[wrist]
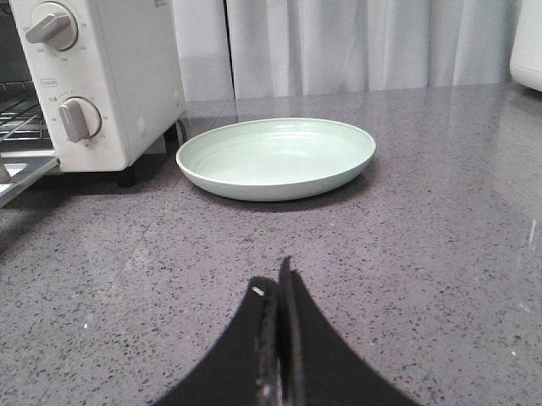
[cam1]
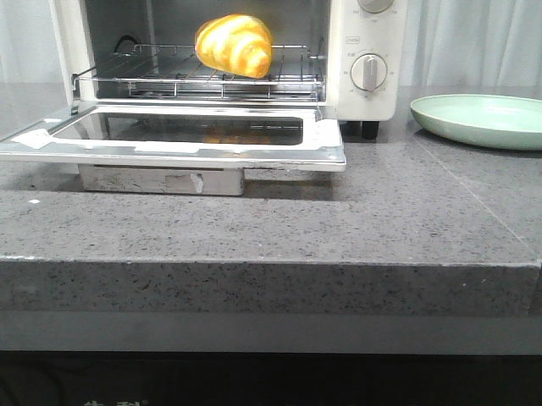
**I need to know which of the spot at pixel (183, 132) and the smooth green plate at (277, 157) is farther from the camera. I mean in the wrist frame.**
The spot at pixel (183, 132).

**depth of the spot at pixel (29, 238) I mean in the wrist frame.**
Approximately 13.3 in.

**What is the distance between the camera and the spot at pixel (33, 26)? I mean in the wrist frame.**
Approximately 12.9 in.

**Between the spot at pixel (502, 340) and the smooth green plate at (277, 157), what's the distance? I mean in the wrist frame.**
Approximately 11.4 in.

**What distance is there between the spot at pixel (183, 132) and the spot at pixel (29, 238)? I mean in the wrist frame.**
Approximately 11.0 in.

